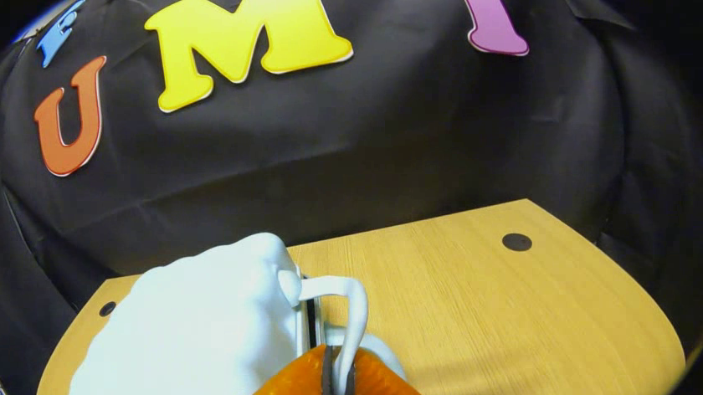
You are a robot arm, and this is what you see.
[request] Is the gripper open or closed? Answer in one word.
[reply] Closed
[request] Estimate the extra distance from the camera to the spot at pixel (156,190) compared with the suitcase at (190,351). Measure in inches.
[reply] 11.7
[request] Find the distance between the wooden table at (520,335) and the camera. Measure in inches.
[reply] 8.5
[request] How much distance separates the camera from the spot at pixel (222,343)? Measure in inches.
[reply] 4.6
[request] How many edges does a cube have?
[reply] Twelve edges
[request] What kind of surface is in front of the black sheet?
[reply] A light wooden tabletop
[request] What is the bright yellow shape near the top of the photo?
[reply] A letter M
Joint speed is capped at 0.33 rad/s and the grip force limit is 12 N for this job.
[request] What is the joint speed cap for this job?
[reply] The joint speed is capped at 0.33 rad/s.
